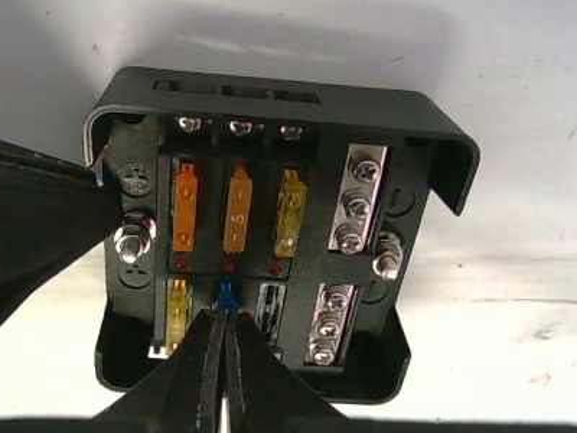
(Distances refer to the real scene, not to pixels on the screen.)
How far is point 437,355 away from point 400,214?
7.9 cm

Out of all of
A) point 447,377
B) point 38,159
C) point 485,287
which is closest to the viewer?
point 38,159

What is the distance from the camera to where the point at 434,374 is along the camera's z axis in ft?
0.703

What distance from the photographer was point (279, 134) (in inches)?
5.52

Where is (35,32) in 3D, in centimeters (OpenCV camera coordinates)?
(-6.4, -4.7, 14.1)

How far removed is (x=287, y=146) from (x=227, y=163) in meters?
0.015

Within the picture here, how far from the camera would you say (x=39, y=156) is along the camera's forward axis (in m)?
0.141

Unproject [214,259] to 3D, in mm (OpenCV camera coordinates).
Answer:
(-20, 11, 149)

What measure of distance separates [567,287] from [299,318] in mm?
99

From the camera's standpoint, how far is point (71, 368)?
198 millimetres

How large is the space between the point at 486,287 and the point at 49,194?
0.468ft

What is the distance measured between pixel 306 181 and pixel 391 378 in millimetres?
68

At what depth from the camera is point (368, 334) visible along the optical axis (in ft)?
0.564

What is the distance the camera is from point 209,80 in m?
0.144

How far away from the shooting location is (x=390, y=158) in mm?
139

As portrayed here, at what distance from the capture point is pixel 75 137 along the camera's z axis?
0.511ft

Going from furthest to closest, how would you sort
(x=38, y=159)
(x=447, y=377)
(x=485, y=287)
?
(x=447, y=377)
(x=485, y=287)
(x=38, y=159)

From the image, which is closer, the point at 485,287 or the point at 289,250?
the point at 289,250

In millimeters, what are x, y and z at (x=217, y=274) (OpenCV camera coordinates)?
(-19, 16, 151)

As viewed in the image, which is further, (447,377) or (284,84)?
(447,377)

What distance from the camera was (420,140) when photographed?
14.4 centimetres

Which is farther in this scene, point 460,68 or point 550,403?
point 550,403

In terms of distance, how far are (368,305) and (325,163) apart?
50mm
